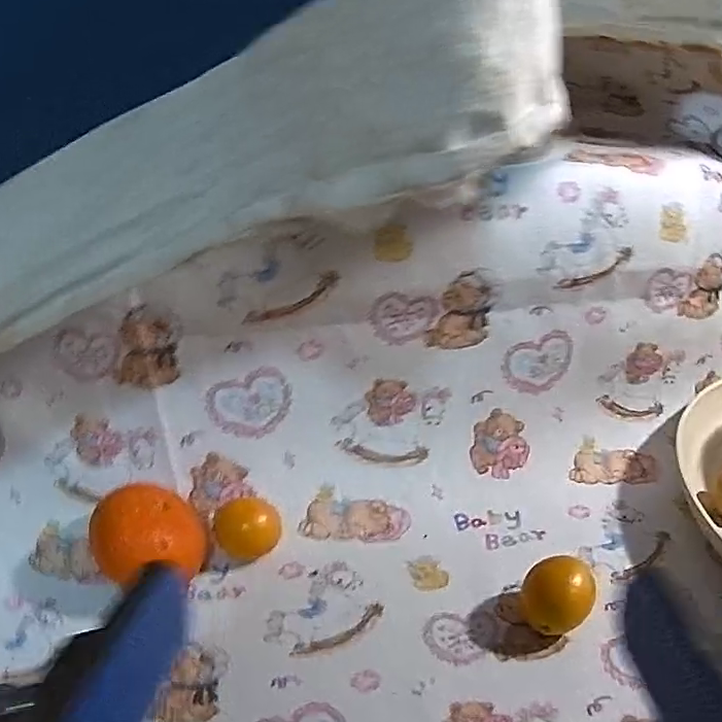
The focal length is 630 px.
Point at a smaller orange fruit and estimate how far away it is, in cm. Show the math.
Location: (245, 527)
Edges: (231, 500), (262, 556)
Size in pixels = sqrt((262 - 231)^2 + (556 - 500)^2) = 64 px
Real size ≈ 2.8 cm
Depth = focal length * real size / size in pixels = 630 * 2.8 / 64 = 27.6 cm
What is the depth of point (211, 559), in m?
0.267
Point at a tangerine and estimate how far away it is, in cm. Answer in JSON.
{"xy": [146, 531], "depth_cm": 23.2}
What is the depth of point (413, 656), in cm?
22.4
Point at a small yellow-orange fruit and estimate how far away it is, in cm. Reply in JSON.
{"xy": [557, 593], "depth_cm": 21.9}
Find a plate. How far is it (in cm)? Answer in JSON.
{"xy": [721, 433], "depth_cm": 31.1}
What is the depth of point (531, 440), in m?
0.309
